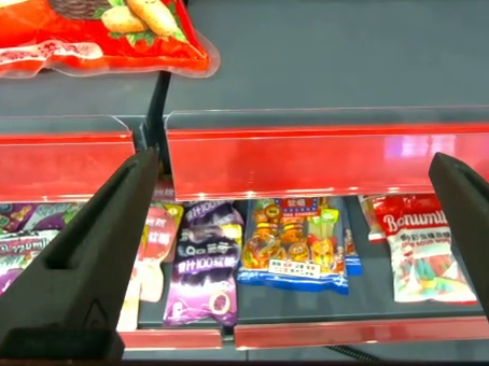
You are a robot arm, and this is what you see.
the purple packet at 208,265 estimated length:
13.2 centimeters
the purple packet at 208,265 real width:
8.9 centimeters
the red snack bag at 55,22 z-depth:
19.4 centimeters
